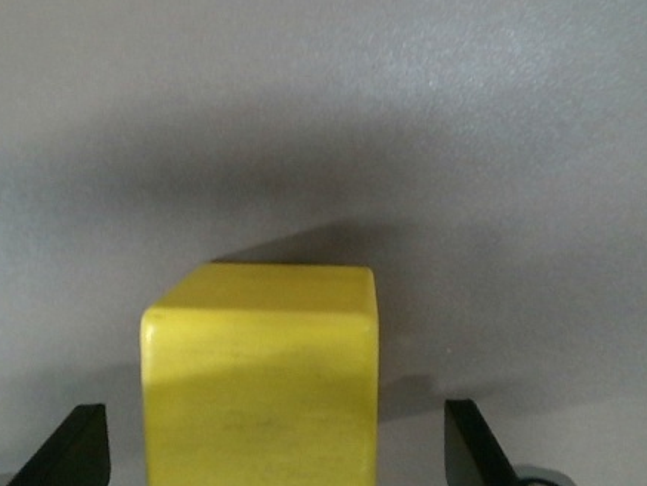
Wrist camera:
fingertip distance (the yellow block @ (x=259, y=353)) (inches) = 1.7
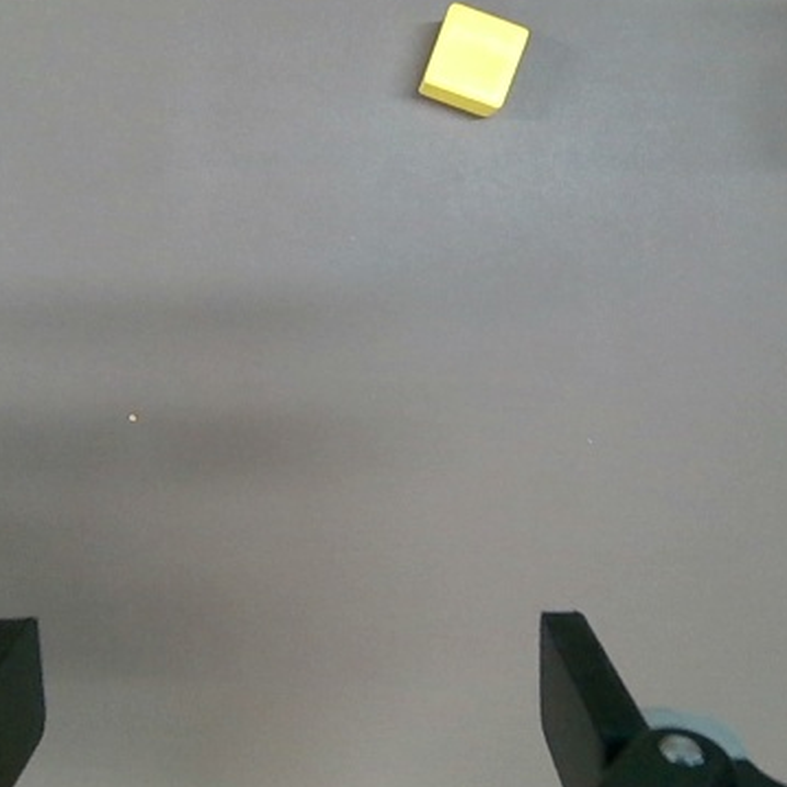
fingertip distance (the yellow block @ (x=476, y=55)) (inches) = 16.4
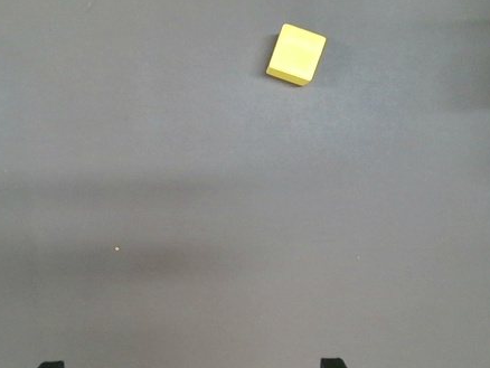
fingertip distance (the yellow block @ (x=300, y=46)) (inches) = 15.9
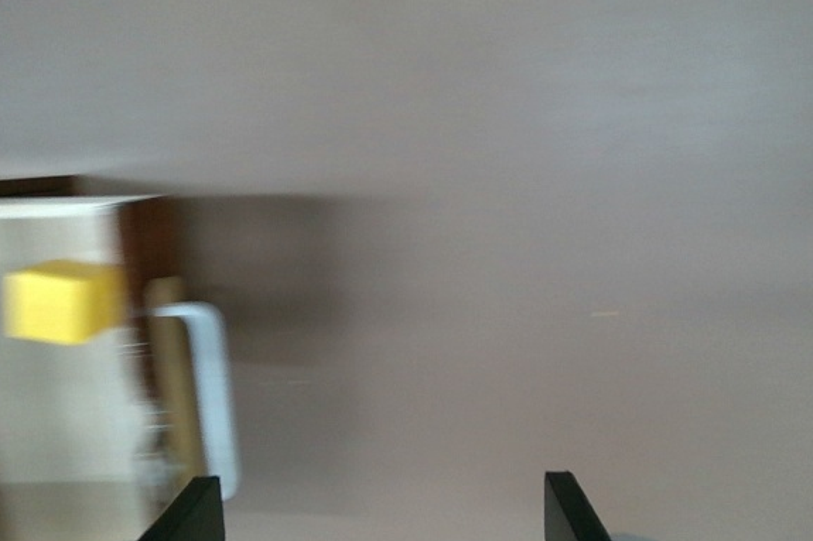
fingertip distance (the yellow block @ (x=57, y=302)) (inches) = 14.4
